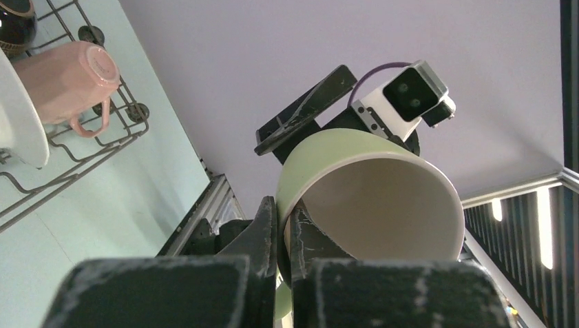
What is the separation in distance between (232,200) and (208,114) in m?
0.266

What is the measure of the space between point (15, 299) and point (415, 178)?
0.412m

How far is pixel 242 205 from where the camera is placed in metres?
0.937

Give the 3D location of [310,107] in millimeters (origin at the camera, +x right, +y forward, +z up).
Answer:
(17, 240, 46)

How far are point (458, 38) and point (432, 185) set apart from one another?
28.80 inches

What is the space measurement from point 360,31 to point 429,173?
684mm

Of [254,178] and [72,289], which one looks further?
[254,178]

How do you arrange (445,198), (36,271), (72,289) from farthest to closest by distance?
(36,271) > (445,198) > (72,289)

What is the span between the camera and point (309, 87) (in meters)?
0.775

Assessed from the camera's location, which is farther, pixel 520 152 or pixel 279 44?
pixel 520 152

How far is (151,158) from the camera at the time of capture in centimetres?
59.6

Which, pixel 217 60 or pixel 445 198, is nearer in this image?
pixel 445 198

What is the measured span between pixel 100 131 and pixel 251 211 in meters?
0.582

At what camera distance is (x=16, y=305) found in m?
0.311

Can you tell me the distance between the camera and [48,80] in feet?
1.126

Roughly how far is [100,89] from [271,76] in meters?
0.469

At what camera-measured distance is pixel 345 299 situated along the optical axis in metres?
0.030

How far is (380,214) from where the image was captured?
167 millimetres

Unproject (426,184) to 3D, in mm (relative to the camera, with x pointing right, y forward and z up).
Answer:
(63, 136, -9)

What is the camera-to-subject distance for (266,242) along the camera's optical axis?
8.6cm

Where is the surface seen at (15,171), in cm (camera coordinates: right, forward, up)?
(-32.4, 34.7, -0.9)

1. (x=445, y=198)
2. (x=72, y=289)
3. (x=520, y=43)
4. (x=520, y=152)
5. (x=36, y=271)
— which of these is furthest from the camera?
(x=520, y=152)

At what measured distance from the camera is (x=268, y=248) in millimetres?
82
